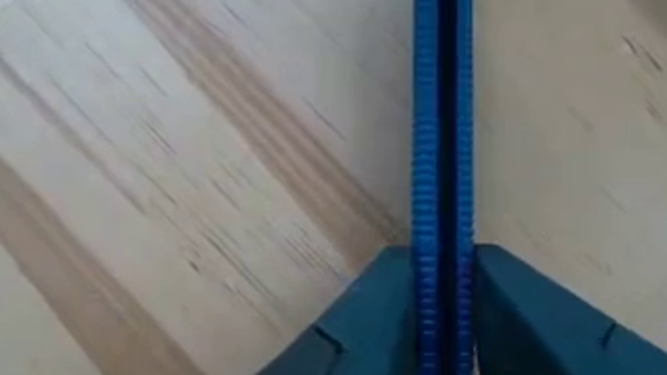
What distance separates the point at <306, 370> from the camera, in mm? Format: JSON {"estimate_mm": 65}
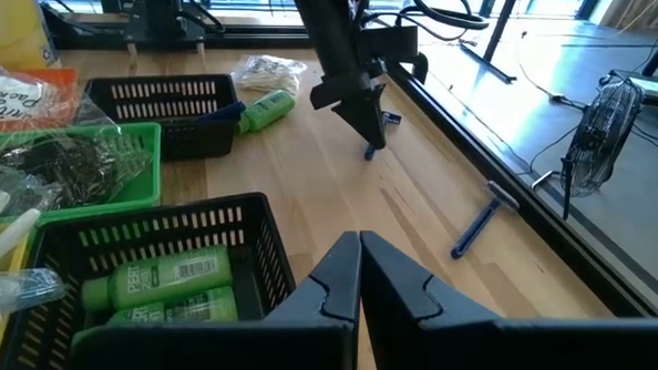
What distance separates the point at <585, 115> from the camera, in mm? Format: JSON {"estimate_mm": 1578}
